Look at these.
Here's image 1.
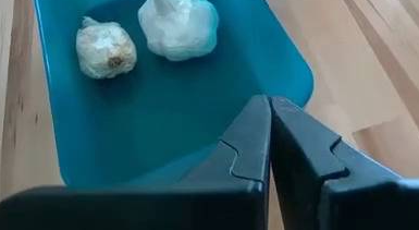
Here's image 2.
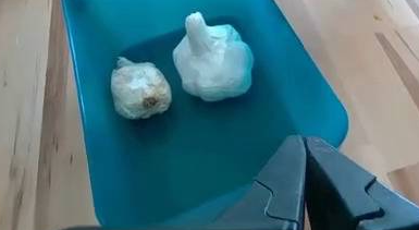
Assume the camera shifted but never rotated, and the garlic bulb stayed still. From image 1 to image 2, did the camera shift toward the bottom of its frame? no
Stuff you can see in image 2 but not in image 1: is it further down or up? up
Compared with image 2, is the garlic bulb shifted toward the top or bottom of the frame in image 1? top
